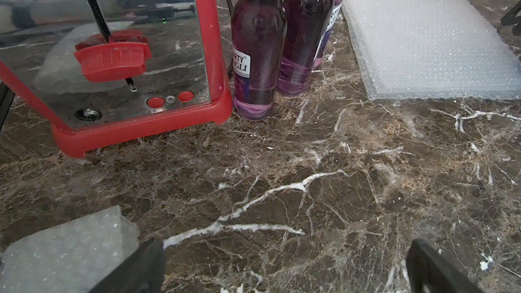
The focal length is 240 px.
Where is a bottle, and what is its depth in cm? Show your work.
Position in the image: (258, 20)
Edge pixels: (233, 8), (283, 9)
Apparent size = sqrt((283 - 233)^2 + (9 - 8)^2) = 50 px
Physical size: about 4.3 cm
Depth = focal length * physical size / apparent size = 240 * 4.3 / 50 = 20.6 cm
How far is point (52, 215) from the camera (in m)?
0.232
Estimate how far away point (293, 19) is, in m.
0.248
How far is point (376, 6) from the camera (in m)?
0.474
